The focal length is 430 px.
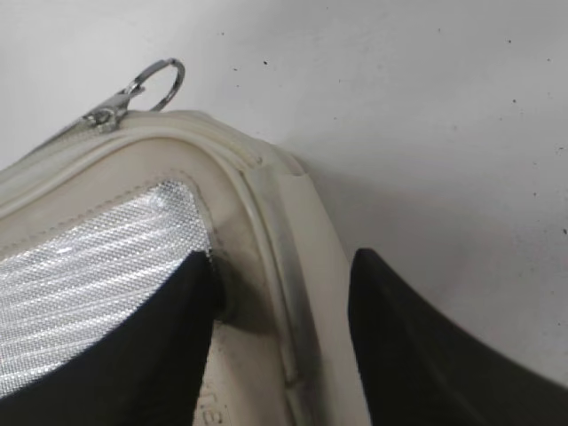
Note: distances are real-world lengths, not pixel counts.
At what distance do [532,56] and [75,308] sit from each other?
0.772 feet

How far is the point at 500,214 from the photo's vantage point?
0.765 ft

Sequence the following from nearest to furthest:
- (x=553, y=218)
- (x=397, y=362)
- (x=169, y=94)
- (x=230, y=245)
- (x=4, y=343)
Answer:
1. (x=397, y=362)
2. (x=230, y=245)
3. (x=4, y=343)
4. (x=553, y=218)
5. (x=169, y=94)

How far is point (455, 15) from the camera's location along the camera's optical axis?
23.2cm

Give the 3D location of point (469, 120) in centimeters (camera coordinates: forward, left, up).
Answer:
(23.4, -9.8, 4.1)

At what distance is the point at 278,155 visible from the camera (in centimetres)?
25.0

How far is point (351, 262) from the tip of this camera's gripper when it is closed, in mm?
138

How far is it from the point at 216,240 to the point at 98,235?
37 millimetres

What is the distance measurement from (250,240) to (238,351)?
0.030 metres

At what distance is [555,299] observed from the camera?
0.753 ft

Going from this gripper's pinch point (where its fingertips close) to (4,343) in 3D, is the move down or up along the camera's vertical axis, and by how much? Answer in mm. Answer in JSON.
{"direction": "down", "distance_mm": 21}

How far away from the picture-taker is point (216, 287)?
0.382 ft

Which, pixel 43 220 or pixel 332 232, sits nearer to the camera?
pixel 43 220

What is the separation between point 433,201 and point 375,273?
0.500 feet

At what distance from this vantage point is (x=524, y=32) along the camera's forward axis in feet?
0.738

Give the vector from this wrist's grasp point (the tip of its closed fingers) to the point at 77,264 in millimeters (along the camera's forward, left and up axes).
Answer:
(7, 60, 6)

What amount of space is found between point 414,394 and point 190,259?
0.063 metres

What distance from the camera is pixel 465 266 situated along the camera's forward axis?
239mm

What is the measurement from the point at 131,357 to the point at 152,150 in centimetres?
6.2

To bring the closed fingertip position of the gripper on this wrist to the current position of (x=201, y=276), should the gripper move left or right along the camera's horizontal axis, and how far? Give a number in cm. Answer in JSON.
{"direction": "left", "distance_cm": 1.9}

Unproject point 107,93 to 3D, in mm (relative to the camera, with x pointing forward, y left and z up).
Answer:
(285, 116, 67)

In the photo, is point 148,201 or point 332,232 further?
point 332,232

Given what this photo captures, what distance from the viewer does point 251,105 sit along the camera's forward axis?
26.2 centimetres

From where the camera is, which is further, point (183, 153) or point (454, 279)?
point (454, 279)

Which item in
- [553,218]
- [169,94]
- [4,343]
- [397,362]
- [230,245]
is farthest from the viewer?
[169,94]

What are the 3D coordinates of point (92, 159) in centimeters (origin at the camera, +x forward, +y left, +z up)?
(12.4, 5.5, 1.1)

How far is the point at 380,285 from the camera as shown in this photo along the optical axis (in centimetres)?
9.6
